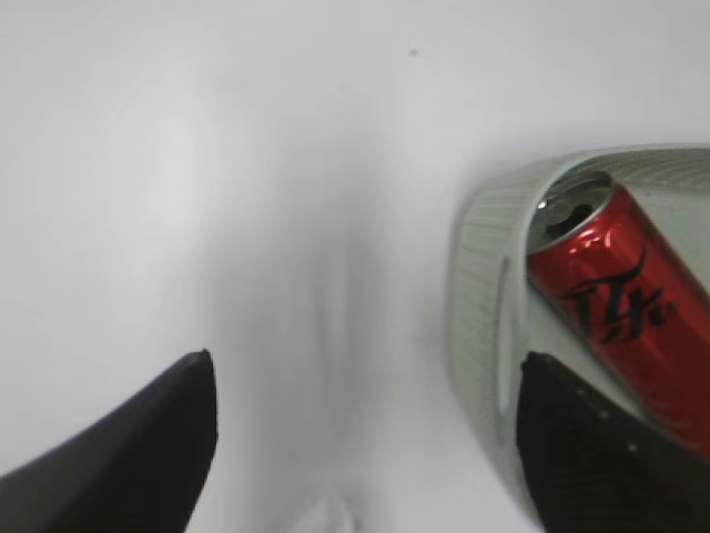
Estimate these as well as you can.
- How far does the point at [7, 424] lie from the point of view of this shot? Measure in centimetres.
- ~25.7 centimetres
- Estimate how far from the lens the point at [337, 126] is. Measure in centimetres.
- ~27.9 centimetres
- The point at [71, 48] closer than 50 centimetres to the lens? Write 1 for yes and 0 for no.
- 1
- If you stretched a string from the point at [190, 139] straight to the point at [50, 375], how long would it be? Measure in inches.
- ~5.1 inches
